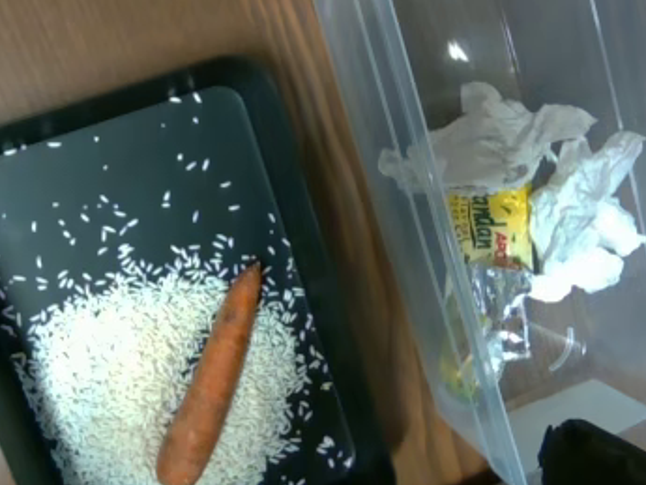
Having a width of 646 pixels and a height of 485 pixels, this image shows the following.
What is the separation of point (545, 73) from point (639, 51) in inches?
2.47

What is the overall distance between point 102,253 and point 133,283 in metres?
0.02

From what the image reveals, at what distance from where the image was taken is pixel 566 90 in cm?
35.9

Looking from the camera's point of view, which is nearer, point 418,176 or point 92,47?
point 418,176

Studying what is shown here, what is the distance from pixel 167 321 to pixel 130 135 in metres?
0.10

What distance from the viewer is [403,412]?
0.40 metres

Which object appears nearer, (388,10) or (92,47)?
(388,10)

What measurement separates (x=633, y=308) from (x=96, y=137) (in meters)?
0.32

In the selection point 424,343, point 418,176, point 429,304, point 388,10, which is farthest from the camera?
point 424,343

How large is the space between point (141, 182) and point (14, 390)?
0.438 ft

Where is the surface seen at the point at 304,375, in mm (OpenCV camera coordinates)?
(-12, 80, 368)

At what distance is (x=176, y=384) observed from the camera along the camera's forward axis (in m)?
0.34

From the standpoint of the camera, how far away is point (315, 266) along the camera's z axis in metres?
0.36

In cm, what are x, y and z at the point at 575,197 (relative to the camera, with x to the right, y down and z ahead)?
(13.2, -2.4, 34.0)

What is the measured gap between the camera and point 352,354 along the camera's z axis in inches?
14.82

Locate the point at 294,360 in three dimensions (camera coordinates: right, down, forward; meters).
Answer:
(-0.018, 0.070, 0.365)

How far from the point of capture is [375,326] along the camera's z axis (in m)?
0.38

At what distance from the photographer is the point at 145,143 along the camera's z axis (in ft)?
1.06

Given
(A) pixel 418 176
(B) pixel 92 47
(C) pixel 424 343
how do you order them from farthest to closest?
(C) pixel 424 343, (B) pixel 92 47, (A) pixel 418 176

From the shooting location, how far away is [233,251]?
13.55 inches

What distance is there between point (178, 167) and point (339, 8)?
119mm

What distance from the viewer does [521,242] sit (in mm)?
386

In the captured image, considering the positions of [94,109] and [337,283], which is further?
[337,283]
